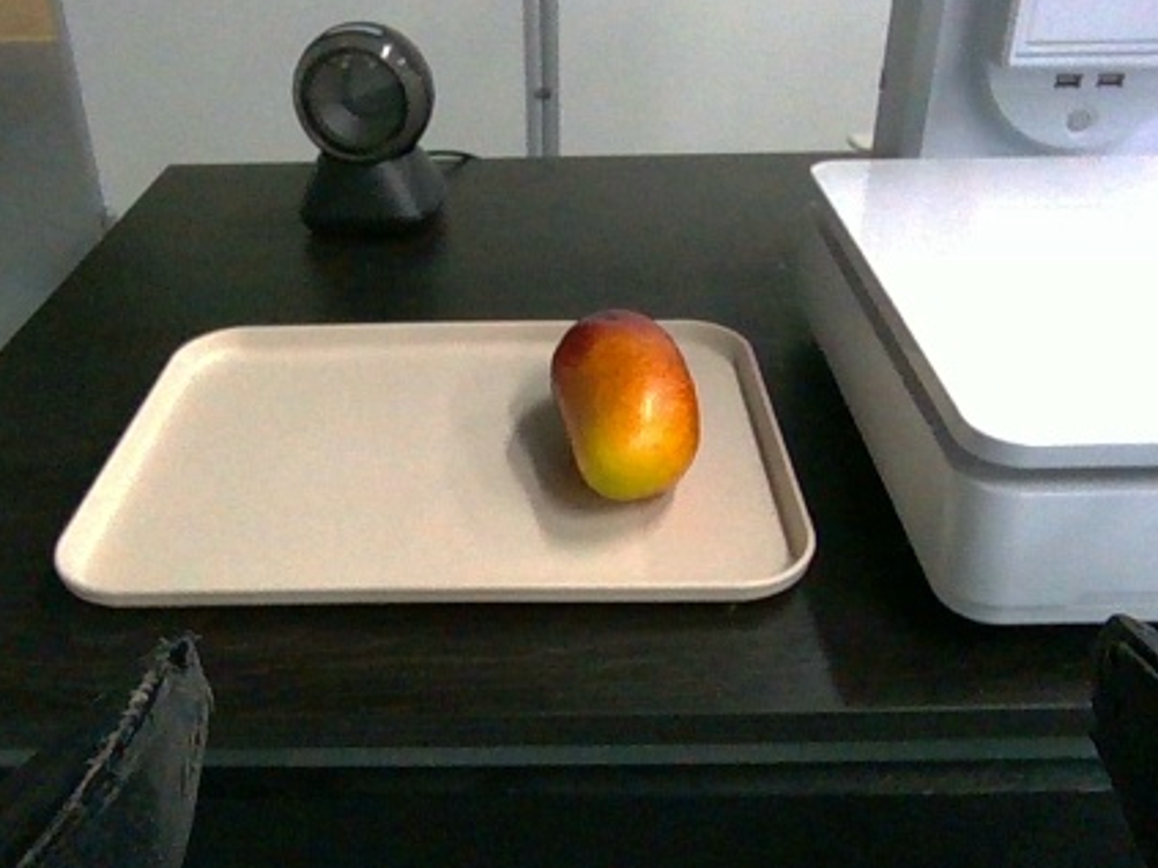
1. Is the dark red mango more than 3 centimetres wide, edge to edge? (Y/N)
Y
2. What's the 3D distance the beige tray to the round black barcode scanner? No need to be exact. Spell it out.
thirty-two centimetres
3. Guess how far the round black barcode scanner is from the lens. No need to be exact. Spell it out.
seventy-three centimetres
